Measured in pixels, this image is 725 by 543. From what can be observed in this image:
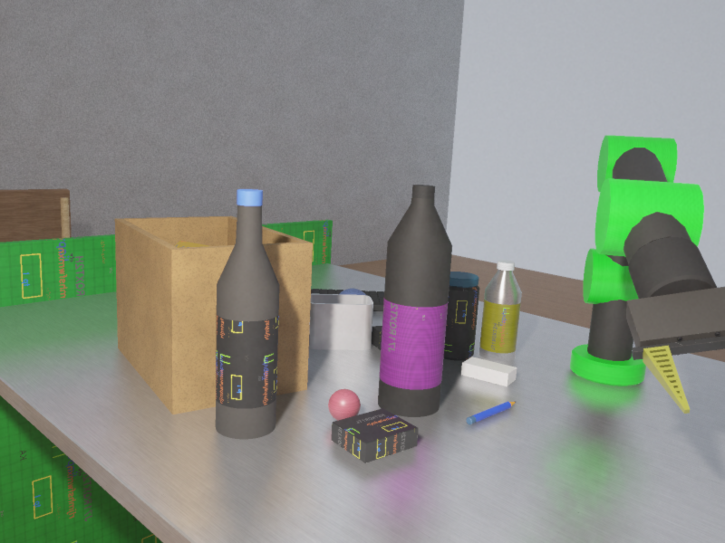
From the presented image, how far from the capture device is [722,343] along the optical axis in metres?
0.628

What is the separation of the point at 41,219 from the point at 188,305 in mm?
1753

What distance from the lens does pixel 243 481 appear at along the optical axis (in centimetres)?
70.7

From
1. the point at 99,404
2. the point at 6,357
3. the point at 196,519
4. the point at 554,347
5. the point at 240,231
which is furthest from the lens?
the point at 554,347

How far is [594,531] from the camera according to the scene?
0.648 meters

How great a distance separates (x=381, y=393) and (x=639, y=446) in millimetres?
340

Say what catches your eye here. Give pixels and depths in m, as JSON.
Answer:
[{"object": "bin", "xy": [341, 322], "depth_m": 1.148}, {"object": "ball", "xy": [343, 404], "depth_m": 0.846}, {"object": "bottle", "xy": [500, 315], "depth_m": 1.126}, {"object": "box", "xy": [488, 371], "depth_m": 1.036}]

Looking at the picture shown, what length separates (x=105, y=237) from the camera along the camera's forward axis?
1.438m

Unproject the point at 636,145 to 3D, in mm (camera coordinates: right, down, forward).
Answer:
(415, -192, 994)

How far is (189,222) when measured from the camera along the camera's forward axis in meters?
1.118

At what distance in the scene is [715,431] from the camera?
900 millimetres

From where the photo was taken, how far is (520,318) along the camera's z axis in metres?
1.436

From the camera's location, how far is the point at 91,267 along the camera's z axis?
1427 mm

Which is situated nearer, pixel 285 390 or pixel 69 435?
pixel 69 435

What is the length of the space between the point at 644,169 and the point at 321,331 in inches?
22.81

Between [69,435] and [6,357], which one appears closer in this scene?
[69,435]

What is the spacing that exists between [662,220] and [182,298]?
57.7cm

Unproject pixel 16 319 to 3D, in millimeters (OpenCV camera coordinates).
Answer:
(-652, 90, 1237)
